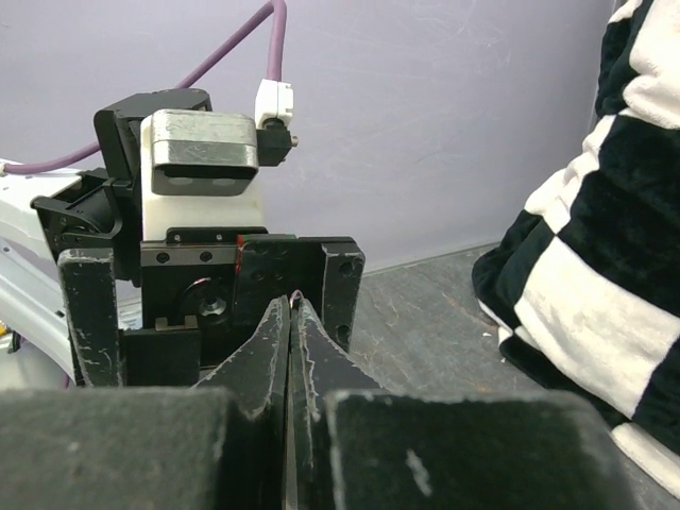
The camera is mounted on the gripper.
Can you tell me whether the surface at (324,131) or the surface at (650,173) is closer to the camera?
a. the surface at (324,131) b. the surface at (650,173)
b
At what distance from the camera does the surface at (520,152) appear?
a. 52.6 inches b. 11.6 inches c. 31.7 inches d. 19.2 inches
c
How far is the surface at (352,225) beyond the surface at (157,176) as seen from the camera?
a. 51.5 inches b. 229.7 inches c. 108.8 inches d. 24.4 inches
d
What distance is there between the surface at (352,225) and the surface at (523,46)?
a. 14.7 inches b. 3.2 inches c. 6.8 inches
a
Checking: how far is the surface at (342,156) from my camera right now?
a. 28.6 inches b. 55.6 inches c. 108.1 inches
a
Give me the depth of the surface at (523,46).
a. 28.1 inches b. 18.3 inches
a
